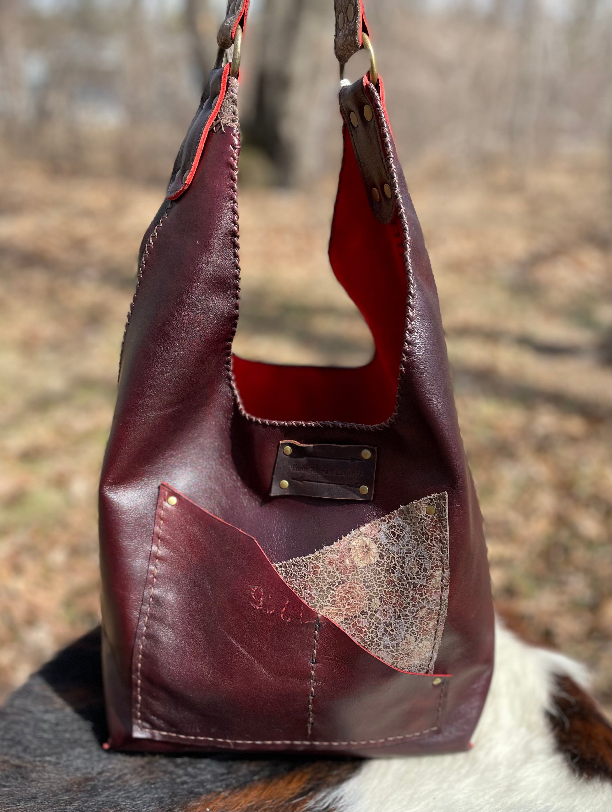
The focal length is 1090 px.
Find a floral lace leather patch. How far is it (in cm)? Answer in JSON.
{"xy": [385, 584], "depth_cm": 91.7}
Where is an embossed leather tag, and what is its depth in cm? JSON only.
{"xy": [324, 471], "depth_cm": 93.7}
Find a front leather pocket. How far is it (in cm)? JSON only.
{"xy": [256, 655], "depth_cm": 91.0}
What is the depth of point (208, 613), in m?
0.914
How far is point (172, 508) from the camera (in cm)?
92.7
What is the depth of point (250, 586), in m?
0.908
